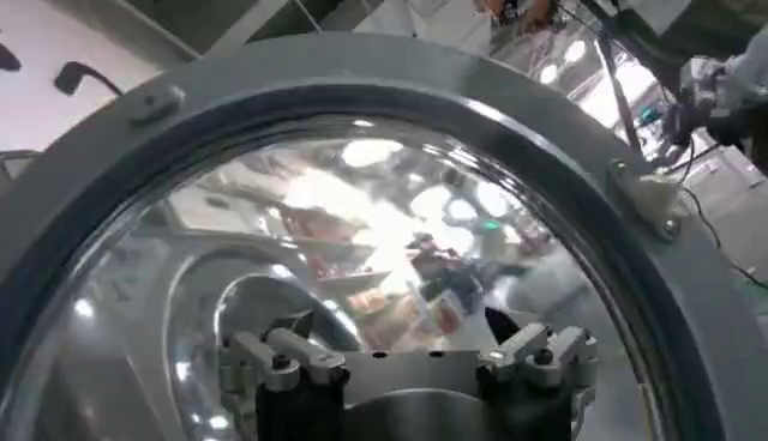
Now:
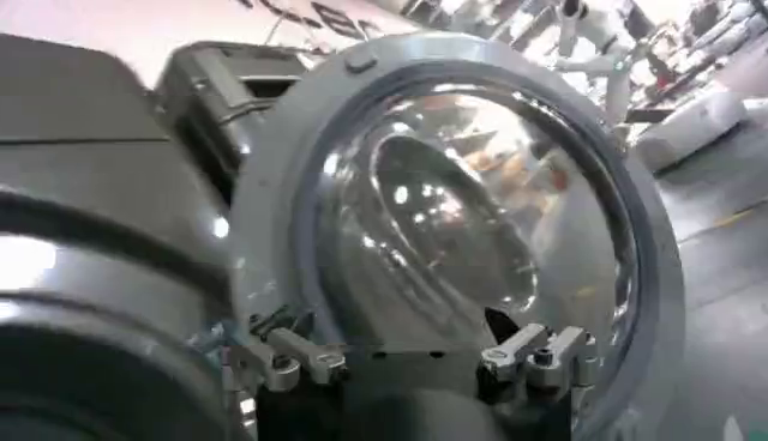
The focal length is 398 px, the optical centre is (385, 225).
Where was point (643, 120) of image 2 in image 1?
[510, 273]
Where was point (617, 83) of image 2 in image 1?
[493, 240]
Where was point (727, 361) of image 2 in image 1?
out of view
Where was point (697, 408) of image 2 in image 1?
out of view
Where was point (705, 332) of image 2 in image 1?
out of view
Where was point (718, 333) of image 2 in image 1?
out of view
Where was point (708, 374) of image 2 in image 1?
out of view
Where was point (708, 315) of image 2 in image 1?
out of view
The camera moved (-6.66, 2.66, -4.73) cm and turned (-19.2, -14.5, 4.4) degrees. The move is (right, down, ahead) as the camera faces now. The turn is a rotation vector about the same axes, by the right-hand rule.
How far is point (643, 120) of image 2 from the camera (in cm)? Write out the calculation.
Match in image 1: (510, 273)
Lens distortion: small
Without the rotation = (510, 273) rotated by (19.2, 14.5, -4.4) degrees = (637, 119)
Disparity in x = 637 - 643 = -6 px, too small to triangulate
Estimated depth: about 272.5 cm
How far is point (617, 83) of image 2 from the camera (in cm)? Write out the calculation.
Match in image 1: (493, 240)
Lens distortion: small
Without the rotation = (493, 240) rotated by (19.2, 14.5, -4.4) degrees = (617, 82)
Disparity in y = 82 - 83 = -1 px, too small to triangulate
Estimated depth: about 256.6 cm
